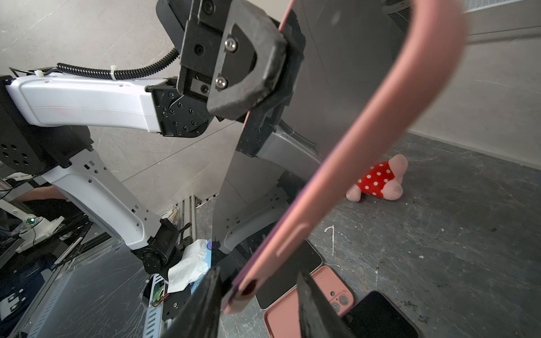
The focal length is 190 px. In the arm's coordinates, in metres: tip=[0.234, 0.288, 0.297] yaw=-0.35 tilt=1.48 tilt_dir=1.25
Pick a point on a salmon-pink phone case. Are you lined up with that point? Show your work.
Salmon-pink phone case: pixel (280, 317)
Where the gripper would land if lowered straight down: below the picture
Offset right in the picture ~ -0.061 m
Offset up in the picture ~ 0.100 m
Picture right, in the arm's axes = (cos(yaw), sin(yaw)) = (cos(-0.35), sin(-0.35)) = (0.939, -0.343)
Picture up, in the arm's axes = (-sin(yaw), cos(yaw)) = (0.343, 0.939)
Move = offset right * picture right + offset up * picture up = -0.061 * (0.939, -0.343) + 0.100 * (0.343, 0.939) = (-0.023, 0.115) m
Target = tip + move = (0.234, 0.288) + (-0.023, 0.115) = (0.211, 0.403) m
Distance to move = sqrt((-0.023)**2 + 0.115**2) = 0.117 m
Lined up (within 0.02 m)? 0.117 >= 0.02, so no
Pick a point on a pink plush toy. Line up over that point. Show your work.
Pink plush toy: pixel (380, 183)
Where the gripper would land if lowered straight down: below the picture
Offset right in the picture ~ 0.194 m
Offset up in the picture ~ 0.279 m
Picture right, in the arm's axes = (cos(yaw), sin(yaw)) = (cos(-0.35), sin(-0.35)) = (0.939, -0.343)
Picture up, in the arm's axes = (-sin(yaw), cos(yaw)) = (0.343, 0.939)
Move = offset right * picture right + offset up * picture up = 0.194 * (0.939, -0.343) + 0.279 * (0.343, 0.939) = (0.278, 0.195) m
Target = tip + move = (0.234, 0.288) + (0.278, 0.195) = (0.512, 0.483) m
Distance to move = sqrt(0.278**2 + 0.195**2) = 0.340 m
Lined up before the move (within 0.02 m)? 0.340 >= 0.02, so no
